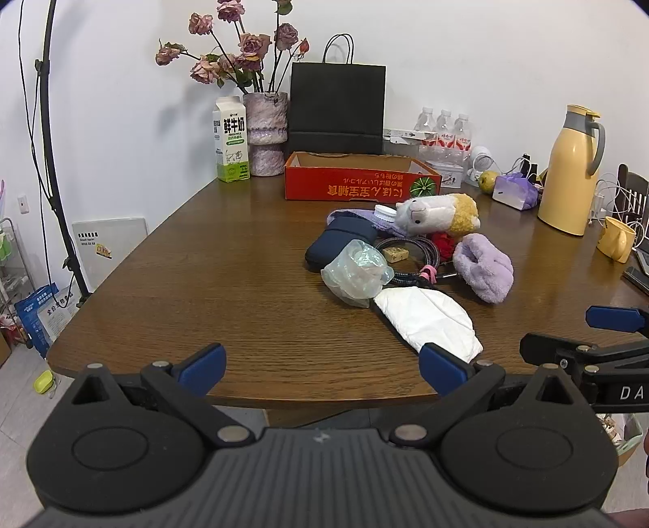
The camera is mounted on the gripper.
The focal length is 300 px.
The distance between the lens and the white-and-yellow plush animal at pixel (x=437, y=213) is 0.37 meters.
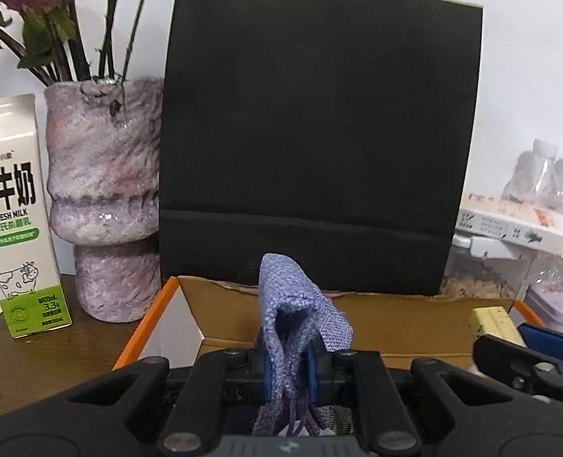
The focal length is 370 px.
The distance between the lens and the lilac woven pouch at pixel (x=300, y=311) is 0.12 meters.
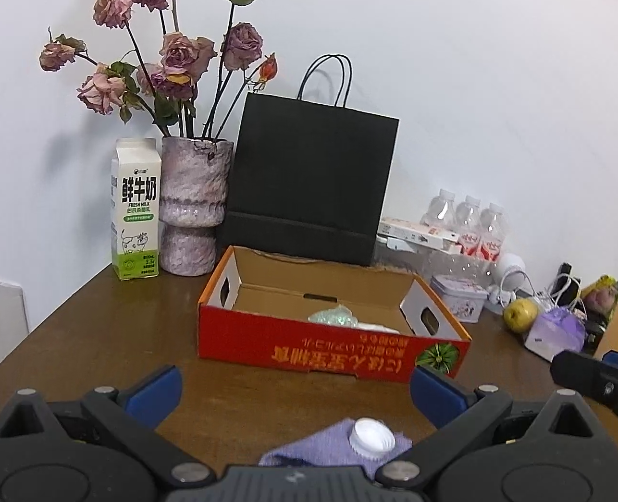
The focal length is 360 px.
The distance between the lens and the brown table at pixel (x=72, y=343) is 0.36 meters.
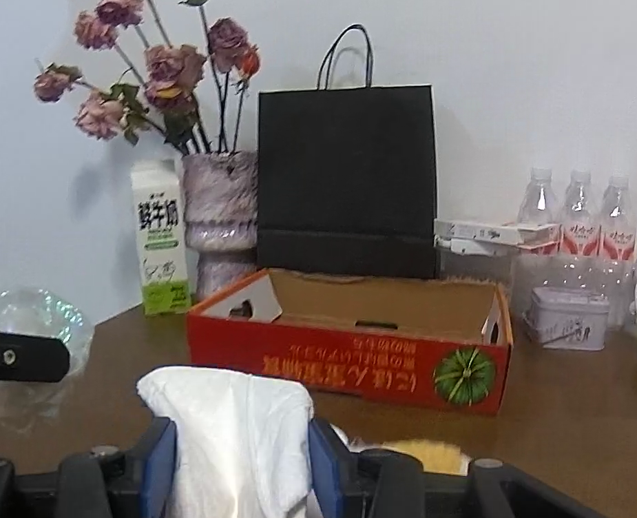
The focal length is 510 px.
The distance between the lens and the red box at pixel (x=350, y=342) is 0.47 meters.
